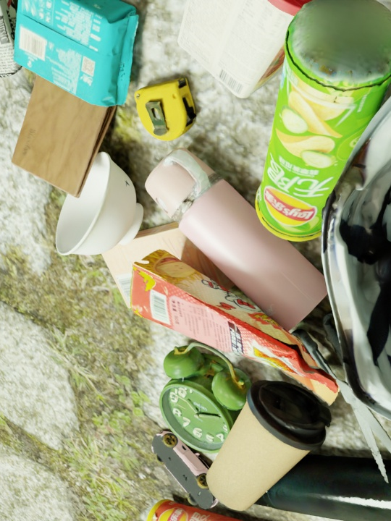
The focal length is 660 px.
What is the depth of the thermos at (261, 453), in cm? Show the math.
Edges: (302, 387), (237, 510)
Physical span parallel to the image plane ≈ 15.0 cm
Span in pixels = √((302 − 237)² + (510 − 387)²) = 139 px
Depth = focal length × physical span / span in pixels = 660 × 15.0 / 139 = 71.2 cm
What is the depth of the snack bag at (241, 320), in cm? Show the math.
Edges: (132, 281), (336, 384)
Physical span parallel to the image plane ≈ 21.6 cm
Span in pixels = √((336 − 132)² + (384 − 281)²) = 229 px
Depth = focal length × physical span / span in pixels = 660 × 21.6 / 229 = 62.3 cm
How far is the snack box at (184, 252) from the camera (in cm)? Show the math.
Edges: (124, 302), (231, 282)
Physical span parallel to the image plane ≈ 12.2 cm
Span in pixels = √((231 − 124)² + (302 − 282)²) = 109 px
Depth = focal length × physical span / span in pixels = 660 × 12.2 / 109 = 73.9 cm
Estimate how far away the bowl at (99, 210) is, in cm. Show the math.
Edges: (99, 152), (99, 254)
Physical span parallel to the image plane ≈ 11.1 cm
Span in pixels = 254 − 152 = 102 px
Depth = focal length × physical span / span in pixels = 660 × 11.1 / 102 = 71.8 cm
